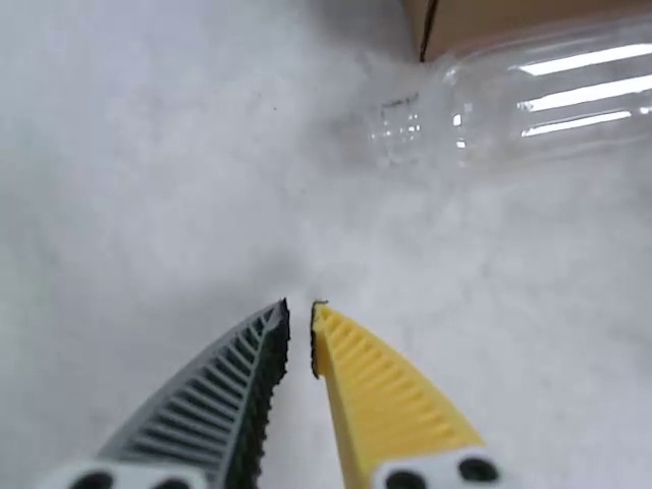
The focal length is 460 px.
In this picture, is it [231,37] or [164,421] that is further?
[231,37]

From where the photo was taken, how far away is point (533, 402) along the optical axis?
0.14m

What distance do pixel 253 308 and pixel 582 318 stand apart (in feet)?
0.33

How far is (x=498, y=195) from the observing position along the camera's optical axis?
0.490ft

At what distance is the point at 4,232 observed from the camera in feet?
0.52

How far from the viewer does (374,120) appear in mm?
157

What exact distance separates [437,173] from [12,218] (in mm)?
146

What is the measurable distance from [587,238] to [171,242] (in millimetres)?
134

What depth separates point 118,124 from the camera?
16.3cm

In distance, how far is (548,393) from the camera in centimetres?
13.7

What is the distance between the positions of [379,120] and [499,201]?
1.89 inches

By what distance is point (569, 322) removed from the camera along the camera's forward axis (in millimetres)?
141

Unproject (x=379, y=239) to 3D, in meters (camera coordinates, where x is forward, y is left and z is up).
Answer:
(0.149, -0.017, 0.002)

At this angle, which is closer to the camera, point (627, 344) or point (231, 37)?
point (627, 344)

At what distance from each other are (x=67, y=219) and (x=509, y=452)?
0.16 meters

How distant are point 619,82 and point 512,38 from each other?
1.54 inches

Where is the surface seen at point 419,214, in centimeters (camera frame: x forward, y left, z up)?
(15.0, -3.0, 1.0)

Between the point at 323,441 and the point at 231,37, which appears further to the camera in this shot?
the point at 231,37

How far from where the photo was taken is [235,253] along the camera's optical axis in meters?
0.15

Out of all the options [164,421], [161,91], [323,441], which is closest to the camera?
[164,421]

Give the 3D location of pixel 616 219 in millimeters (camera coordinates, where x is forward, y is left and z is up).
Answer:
(146, -91, 8)

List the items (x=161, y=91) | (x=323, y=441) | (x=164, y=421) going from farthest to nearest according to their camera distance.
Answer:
(x=161, y=91)
(x=323, y=441)
(x=164, y=421)

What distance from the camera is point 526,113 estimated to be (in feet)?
0.51
